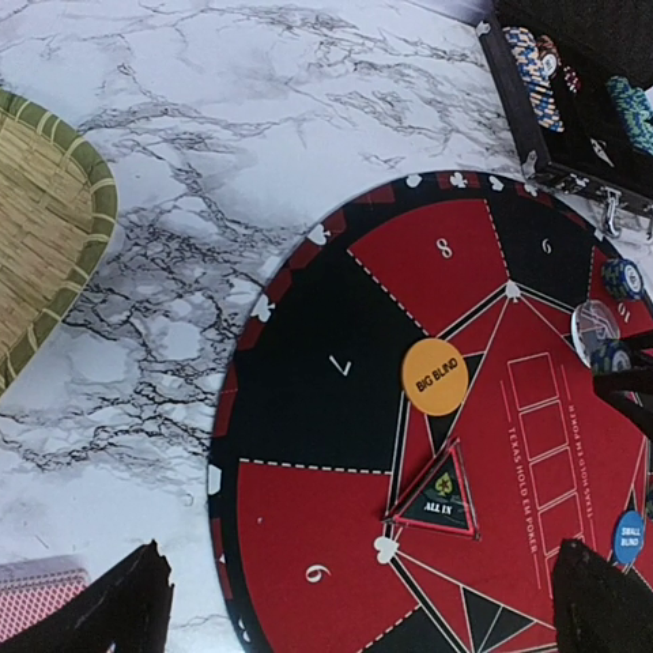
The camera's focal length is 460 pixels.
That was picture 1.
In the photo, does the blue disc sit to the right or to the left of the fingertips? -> Right.
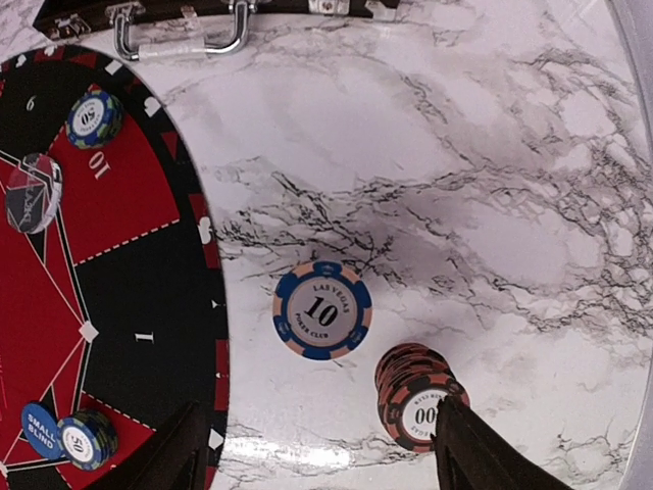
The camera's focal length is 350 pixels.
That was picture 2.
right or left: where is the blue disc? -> Left.
